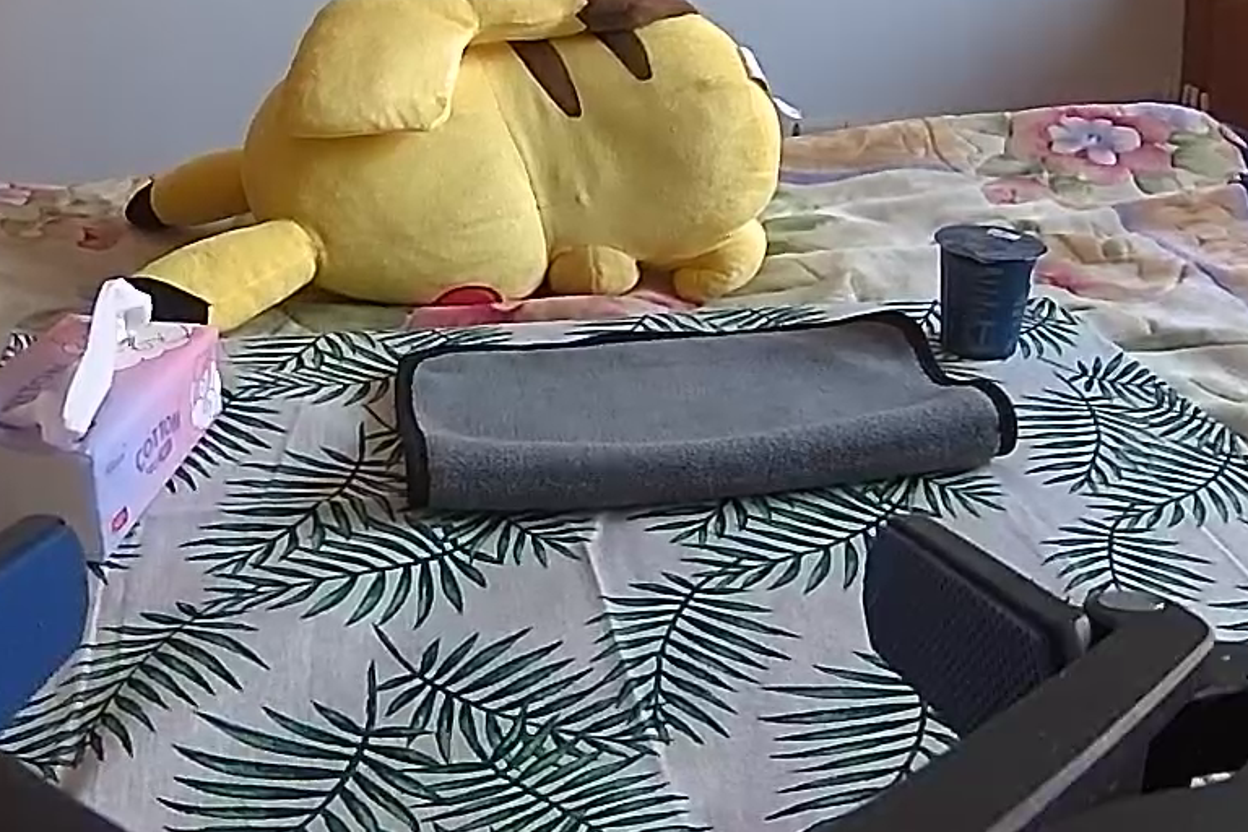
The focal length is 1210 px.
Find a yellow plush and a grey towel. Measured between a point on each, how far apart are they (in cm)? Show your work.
Yellow plush: at (507, 161), depth: about 82.4 cm
Grey towel: at (710, 411), depth: about 59.1 cm
Difference in the image plane: about 17.0 cm
Depth difference = 82.4 - 59.1 = 23.3 cm
Total distance = sqrt(difference in the image plane^2 + depth difference^2) = sqrt(17.0^2 + 23.3^2) = 28.8 cm
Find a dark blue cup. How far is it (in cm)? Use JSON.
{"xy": [983, 290], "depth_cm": 65.7}
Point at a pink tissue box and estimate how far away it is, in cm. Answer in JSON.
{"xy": [85, 429], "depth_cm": 47.6}
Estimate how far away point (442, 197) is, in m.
0.80
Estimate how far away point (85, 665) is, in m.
0.42
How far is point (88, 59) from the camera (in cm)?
180.7
